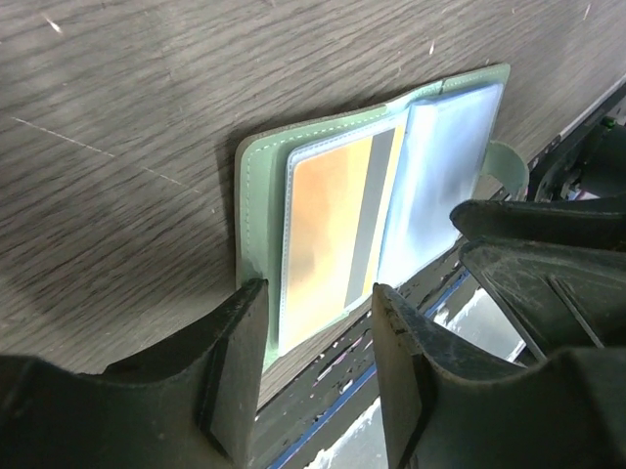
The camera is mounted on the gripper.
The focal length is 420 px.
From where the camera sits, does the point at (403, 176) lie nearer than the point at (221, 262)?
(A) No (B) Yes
A
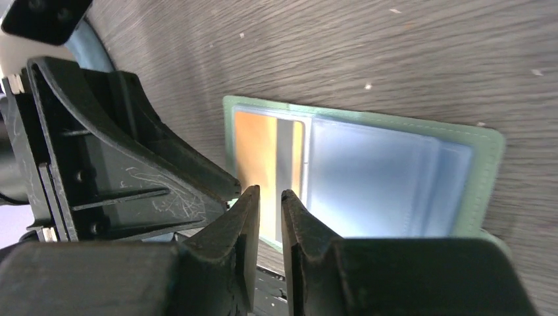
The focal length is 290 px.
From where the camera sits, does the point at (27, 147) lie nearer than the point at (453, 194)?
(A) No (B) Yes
A
